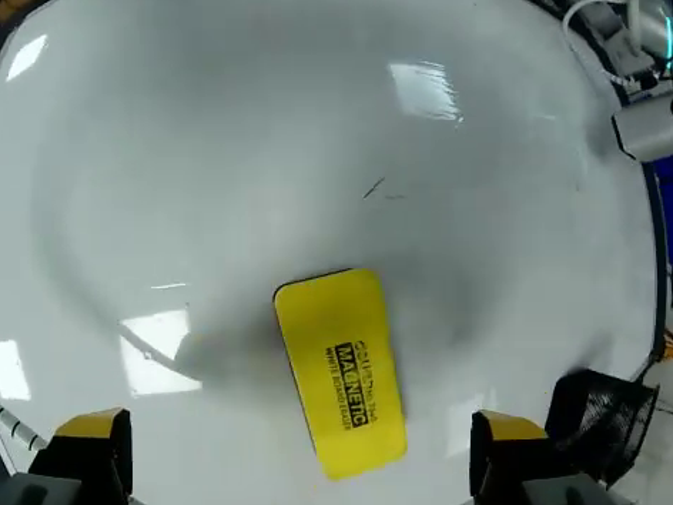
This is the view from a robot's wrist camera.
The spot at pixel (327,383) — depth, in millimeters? 130 mm
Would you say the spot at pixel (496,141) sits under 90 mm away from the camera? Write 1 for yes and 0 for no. 0
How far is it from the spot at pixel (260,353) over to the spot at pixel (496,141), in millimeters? 221 mm
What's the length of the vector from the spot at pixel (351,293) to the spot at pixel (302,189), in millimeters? 63 mm
